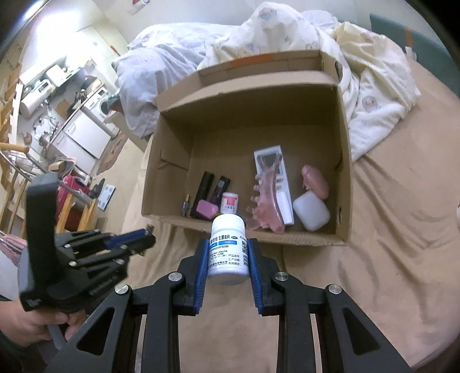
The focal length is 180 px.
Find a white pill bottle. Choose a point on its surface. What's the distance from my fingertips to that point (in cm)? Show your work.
Where the fingertips would meet: at (230, 247), depth ≈ 12.9 cm
White pill bottle: at (228, 250), depth ≈ 10.5 cm
Forward = object depth − fingertip depth = 10.5 − 12.9 = -2.4 cm
Right of the fingertips ≈ -0.1 cm
Down from the fingertips ≈ -0.5 cm
Total distance = √(forward² + right² + down²) = √((-2.4)² + (-0.1)² + (-0.5)²) = 2.5 cm
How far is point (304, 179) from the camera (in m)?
0.230
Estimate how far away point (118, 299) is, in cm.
5.7
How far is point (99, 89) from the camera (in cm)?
192.1
